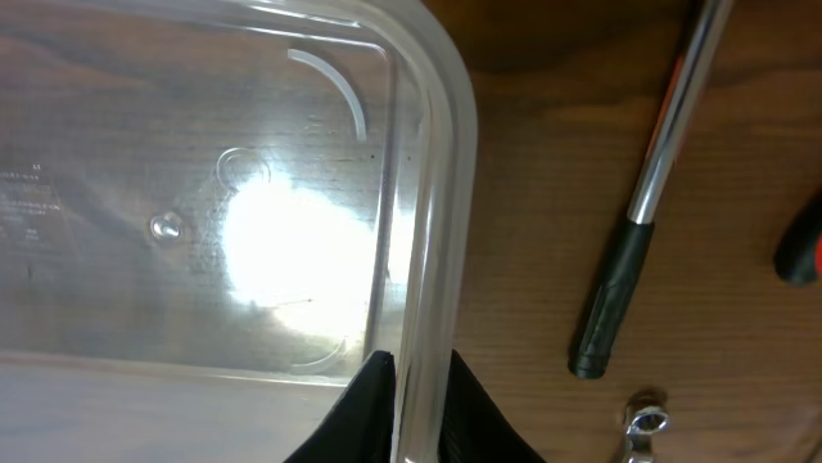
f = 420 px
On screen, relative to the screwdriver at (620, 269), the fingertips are lower.
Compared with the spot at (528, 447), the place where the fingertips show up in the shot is higher.
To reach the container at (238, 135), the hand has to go left.
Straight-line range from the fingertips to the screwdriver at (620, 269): 11.4cm.
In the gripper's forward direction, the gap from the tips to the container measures 7.9cm.
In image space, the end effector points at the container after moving up.
